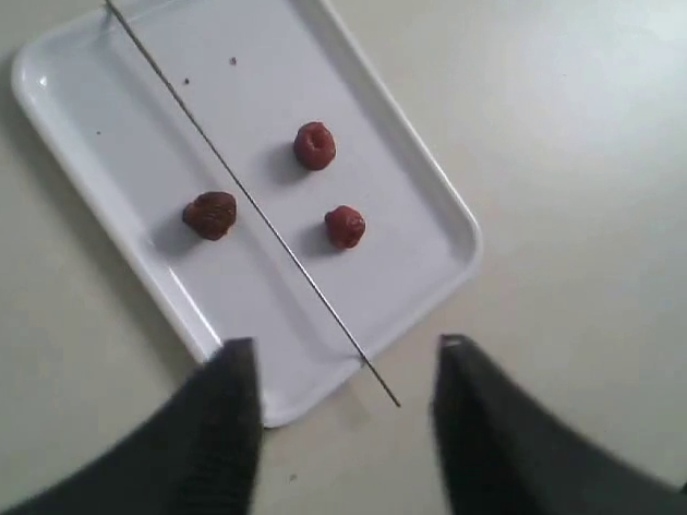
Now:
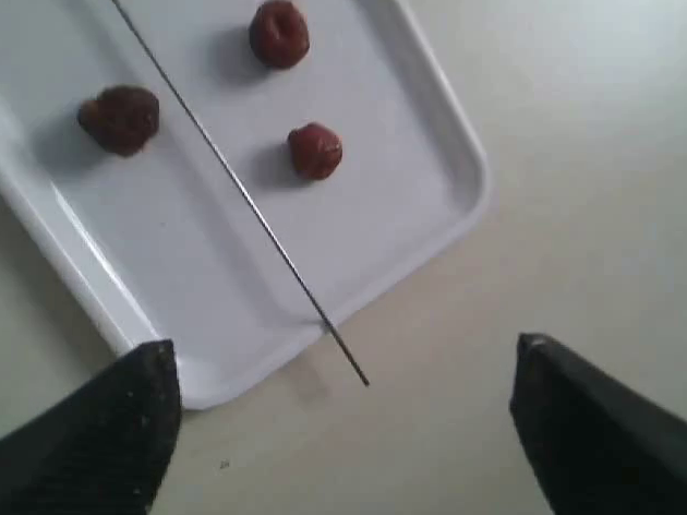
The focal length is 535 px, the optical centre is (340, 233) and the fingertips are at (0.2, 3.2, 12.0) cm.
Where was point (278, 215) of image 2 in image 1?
[321, 276]
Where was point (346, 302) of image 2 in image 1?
[376, 340]
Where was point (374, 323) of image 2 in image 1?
[400, 356]
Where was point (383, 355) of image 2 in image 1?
[409, 382]
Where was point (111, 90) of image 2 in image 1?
[204, 196]
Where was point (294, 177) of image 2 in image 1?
[331, 247]
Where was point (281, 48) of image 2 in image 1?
[316, 156]
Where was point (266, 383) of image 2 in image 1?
[320, 407]
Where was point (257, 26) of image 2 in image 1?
[299, 142]
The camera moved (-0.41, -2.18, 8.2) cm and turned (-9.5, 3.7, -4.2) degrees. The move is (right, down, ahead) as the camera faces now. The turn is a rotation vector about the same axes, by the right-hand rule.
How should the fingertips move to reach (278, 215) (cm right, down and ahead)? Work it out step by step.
In image 1: (321, 276)
Lens distortion: small
Corrected for the turn = (321, 276) rotated by (9.5, -3.7, 4.2) degrees = (286, 184)
Disparity in y = 184 - 215 = -31 px
Pixels from centre = 184 - 233 = -49 px
Depth = (focal length * move down - pixels from centre * move ahead) / disparity = (535 * (-2.18) - (-49) * 8.2) / (-31) = (-1166.3 - (-401.8)) / (-31) = -764.5 / (-31) = 24.7 cm
Right of the camera = (x - centre x) * depth / focal length = (278 - 340) * 24.7 / 535 = -2.9 cm
Down from the camera = (y - centre y) * depth / focal length = (215 - 233) * 24.7 / 535 = -0.8 cm
From the fingertips = (right, down, depth) - fingertips = (-2.9, -0.8, 24.7) - (0.2, 3.2, 12.0) = (-3.1, -4.0, 12.7) cm
Between the fingers? no
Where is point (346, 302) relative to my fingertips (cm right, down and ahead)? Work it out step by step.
In image 1: (376, 340)
Lens distortion: small
Corrected for the turn = (376, 340) rotated by (9.5, -3.7, 4.2) degrees = (336, 251)
Disparity in y = 251 - 302 = -51 px
Pixels from centre = 251 - 233 = 18 px
Depth = (focal length * move down - pixels from centre * move ahead) / disparity = (535 * (-2.18) - 18 * 8.2) / (-51) = (-1166.3 - 147.6) / (-51) = -1313.9 / (-51) = 25.8 cm
Right of the camera = (x - centre x) * depth / focal length = (346 - 340) * 25.8 / 535 = 0.3 cm
Down from the camera = (y - centre y) * depth / focal length = (302 - 233) * 25.8 / 535 = 3.3 cm
From the fingertips = (right, down, depth) - fingertips = (0.3, 3.3, 25.8) - (0.2, 3.2, 12.0) = (0.1, 0.1, 13.8) cm
Between the fingers? no
